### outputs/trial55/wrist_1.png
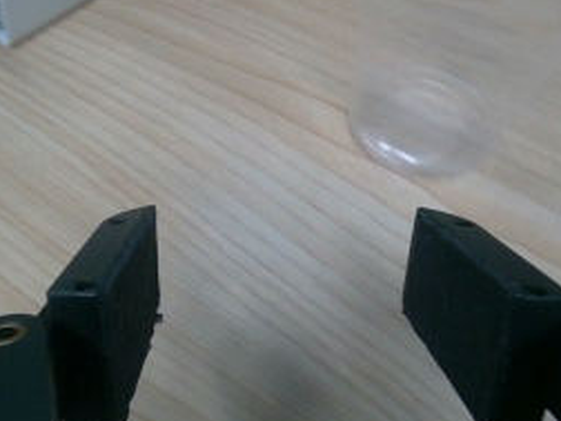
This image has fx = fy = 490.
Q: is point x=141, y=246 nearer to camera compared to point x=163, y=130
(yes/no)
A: Yes.
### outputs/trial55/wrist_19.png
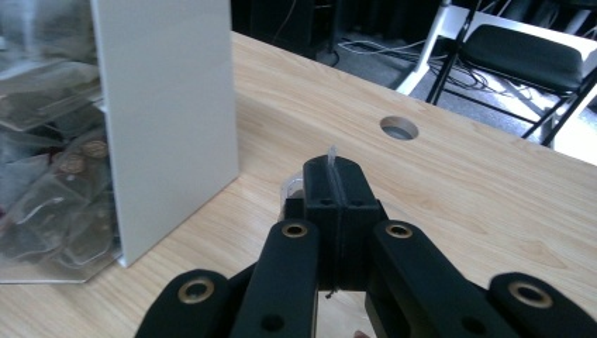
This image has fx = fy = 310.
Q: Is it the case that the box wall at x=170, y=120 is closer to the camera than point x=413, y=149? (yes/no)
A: Yes.
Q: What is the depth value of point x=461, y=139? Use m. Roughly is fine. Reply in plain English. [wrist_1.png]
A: The distance from the camera to point x=461, y=139 is 0.17m.
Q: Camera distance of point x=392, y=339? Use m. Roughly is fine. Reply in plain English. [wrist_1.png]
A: The range from the camera to point x=392, y=339 is 0.13m.
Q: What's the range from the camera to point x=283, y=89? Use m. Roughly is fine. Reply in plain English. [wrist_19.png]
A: Seen from the camera, point x=283, y=89 lies at a depth of 0.43m.
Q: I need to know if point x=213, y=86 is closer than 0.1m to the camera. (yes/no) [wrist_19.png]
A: No.
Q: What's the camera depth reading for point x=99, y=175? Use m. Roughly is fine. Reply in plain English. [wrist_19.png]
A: The z-distance from the camera to point x=99, y=175 is 0.19m.
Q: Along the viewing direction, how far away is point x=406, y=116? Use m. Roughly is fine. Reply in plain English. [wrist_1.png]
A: The distance between the lens and point x=406, y=116 is 0.18m.
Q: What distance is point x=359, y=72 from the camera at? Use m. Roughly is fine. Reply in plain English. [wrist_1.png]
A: Point x=359, y=72 sits 0.19m from the camera.
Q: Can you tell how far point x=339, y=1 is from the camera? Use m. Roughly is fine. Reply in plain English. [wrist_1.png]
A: The z-distance from the camera to point x=339, y=1 is 0.21m.
